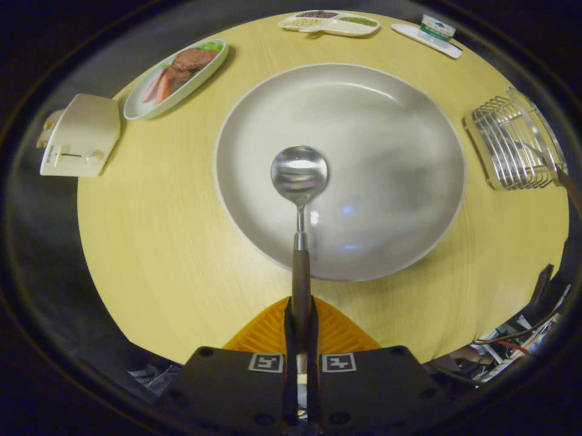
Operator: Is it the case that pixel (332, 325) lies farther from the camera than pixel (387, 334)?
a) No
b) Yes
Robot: a
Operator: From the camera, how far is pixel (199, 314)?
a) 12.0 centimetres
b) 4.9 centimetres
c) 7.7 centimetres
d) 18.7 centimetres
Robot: d
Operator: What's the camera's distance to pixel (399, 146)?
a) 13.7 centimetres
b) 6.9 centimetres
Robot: a
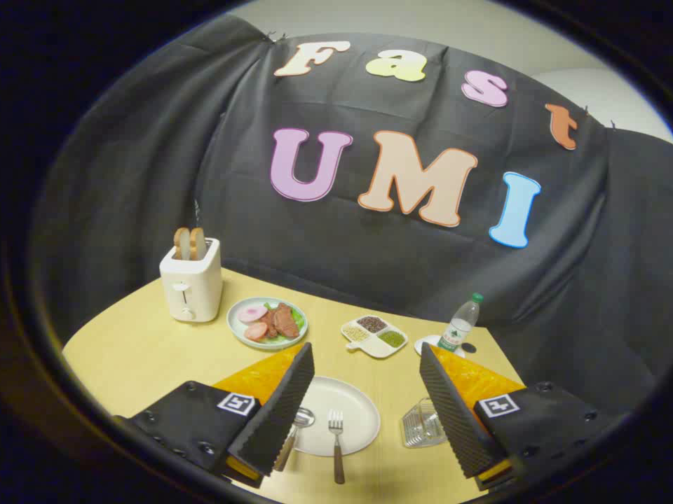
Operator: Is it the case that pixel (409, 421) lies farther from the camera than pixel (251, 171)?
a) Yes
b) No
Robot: b
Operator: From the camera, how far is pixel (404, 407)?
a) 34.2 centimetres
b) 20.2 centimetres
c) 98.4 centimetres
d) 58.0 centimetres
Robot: a
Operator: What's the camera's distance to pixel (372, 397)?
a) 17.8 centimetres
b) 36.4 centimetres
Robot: b
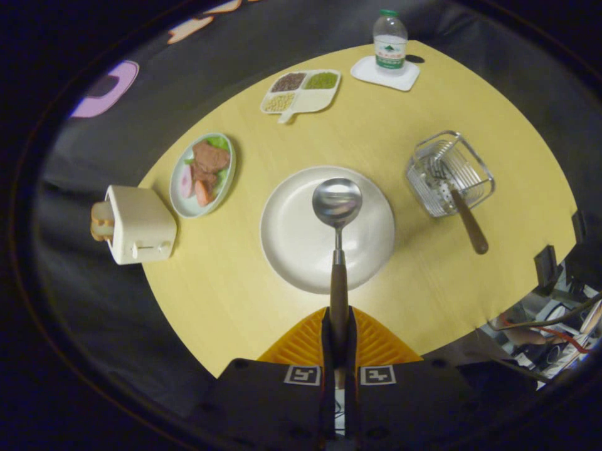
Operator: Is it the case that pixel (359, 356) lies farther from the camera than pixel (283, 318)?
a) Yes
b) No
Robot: b
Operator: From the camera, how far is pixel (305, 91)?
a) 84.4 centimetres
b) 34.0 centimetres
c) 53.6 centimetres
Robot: b
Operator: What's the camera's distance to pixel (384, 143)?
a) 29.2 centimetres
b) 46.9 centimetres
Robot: a
